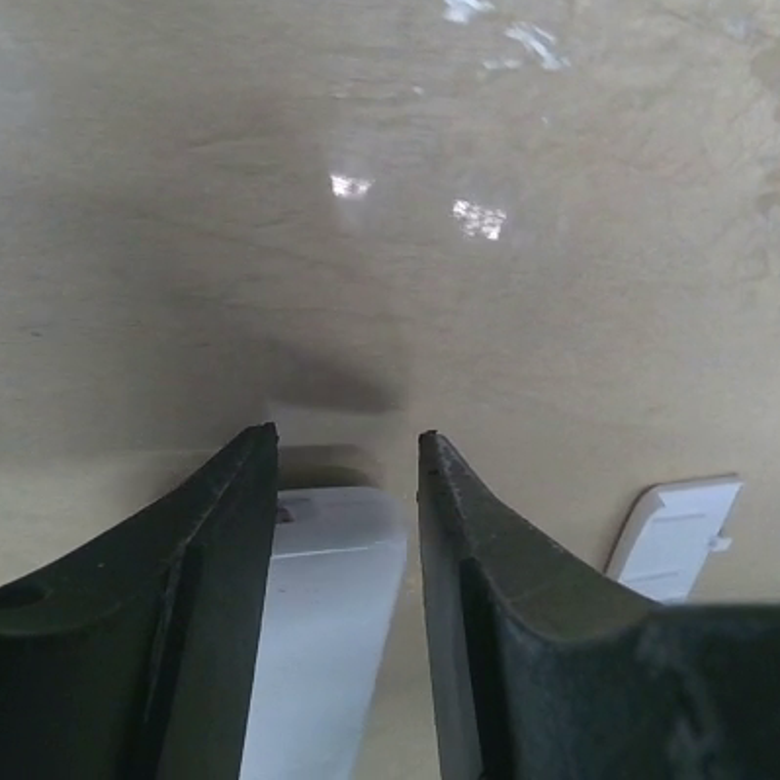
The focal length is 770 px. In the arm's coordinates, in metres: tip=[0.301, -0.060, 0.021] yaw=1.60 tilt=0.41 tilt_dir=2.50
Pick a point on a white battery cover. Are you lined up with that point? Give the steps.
White battery cover: at (677, 534)
Spot straight below the gripper: (335, 414)
Error right in the image: about 0.095 m
Error up in the image: about -0.060 m
Image right, in the arm's axes = (cos(yaw), sin(yaw)) = (cos(1.60), sin(1.60)) = (-0.029, 1.000)
Image up, in the arm's axes = (-sin(yaw), cos(yaw)) = (-1.000, -0.029)
Move = error right * image right + error up * image up = 0.095 * (-0.029, 1.000) + (-0.060) * (-1.000, -0.029) = (0.057, 0.097) m
Target = tip + move = (0.301, -0.060) + (0.057, 0.097) = (0.358, 0.037) m
Distance to move = sqrt(0.057^2 + 0.097^2) = 0.113 m
Lined up (within 0.02 m)? 0.113 >= 0.02, so no
